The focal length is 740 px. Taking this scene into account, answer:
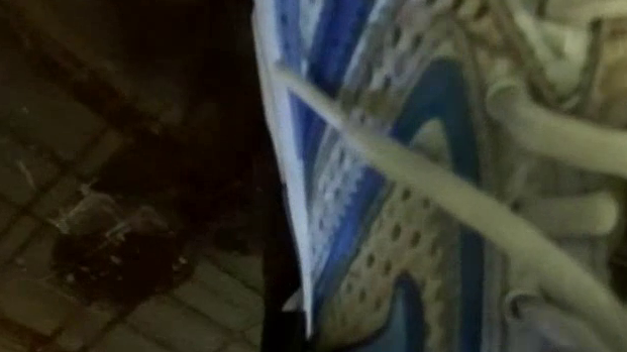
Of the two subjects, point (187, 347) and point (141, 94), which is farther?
point (187, 347)

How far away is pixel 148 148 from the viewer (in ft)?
0.59

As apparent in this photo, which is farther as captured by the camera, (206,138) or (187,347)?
(187,347)

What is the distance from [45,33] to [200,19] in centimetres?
3.2

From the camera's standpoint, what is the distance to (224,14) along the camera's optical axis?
0.16 metres

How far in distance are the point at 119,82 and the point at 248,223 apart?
49 mm

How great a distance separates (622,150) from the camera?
108 millimetres

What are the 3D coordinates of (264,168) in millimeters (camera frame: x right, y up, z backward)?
(-12, 2, -187)

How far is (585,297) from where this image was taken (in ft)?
0.36

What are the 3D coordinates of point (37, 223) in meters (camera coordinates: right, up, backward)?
(-0.067, -0.012, -0.187)

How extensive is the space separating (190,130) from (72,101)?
2.6 cm

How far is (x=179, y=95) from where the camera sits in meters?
0.17

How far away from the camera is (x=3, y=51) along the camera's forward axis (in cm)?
16.3

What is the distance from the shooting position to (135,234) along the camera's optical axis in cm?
19.3

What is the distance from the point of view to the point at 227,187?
188 mm

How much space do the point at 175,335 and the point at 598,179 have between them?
0.461ft
